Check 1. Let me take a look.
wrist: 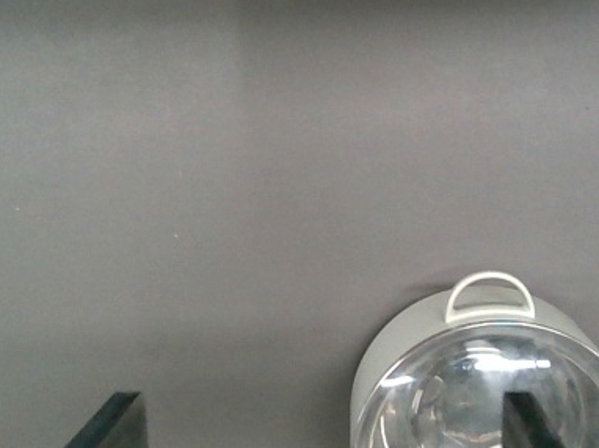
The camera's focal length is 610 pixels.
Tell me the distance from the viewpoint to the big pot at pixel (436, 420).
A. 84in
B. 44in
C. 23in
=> C. 23in
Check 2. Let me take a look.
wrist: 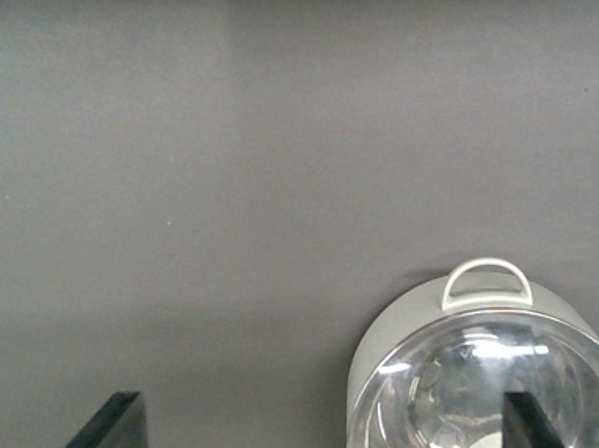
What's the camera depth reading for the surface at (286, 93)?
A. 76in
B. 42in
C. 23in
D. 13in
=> C. 23in
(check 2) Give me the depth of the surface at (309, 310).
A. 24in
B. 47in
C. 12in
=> A. 24in
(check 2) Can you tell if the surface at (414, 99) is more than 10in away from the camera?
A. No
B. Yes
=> B. Yes
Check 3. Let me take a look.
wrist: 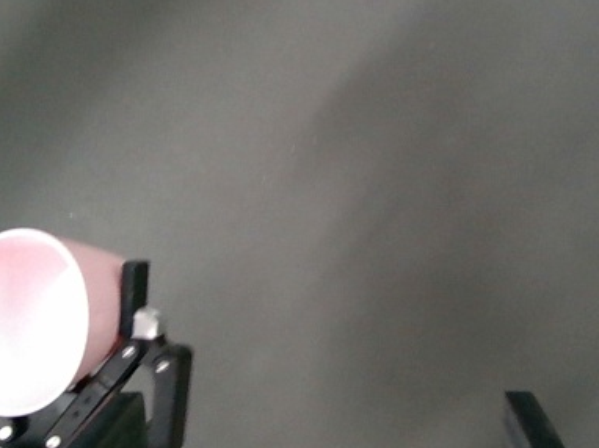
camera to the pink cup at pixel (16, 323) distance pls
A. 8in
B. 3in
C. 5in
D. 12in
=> D. 12in
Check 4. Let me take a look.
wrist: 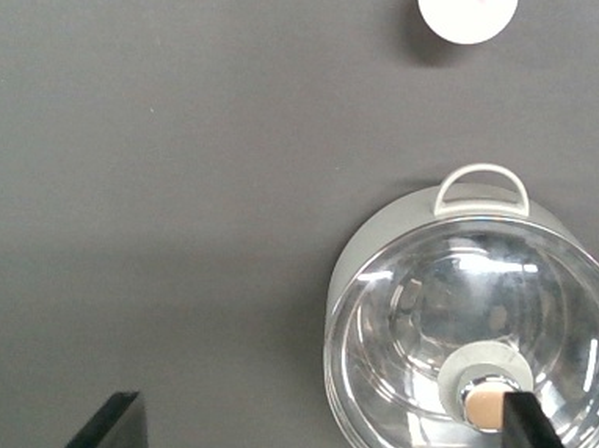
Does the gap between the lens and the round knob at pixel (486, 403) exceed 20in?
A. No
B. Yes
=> A. No
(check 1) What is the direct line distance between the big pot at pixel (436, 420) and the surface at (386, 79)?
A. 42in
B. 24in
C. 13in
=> C. 13in
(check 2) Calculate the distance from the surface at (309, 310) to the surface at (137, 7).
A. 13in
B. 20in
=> A. 13in
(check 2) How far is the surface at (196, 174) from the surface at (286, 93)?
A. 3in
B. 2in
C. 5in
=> C. 5in
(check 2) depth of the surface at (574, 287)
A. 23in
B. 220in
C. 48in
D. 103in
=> A. 23in
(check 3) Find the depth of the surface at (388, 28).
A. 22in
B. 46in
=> A. 22in
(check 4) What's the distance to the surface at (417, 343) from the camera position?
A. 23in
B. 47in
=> A. 23in
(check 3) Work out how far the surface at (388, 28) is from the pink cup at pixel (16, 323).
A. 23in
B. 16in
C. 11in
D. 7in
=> B. 16in
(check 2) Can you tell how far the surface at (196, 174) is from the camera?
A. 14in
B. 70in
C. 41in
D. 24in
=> D. 24in
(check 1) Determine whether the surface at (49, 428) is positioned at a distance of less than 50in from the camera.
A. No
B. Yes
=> B. Yes
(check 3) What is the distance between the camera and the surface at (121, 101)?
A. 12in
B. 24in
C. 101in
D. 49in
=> B. 24in
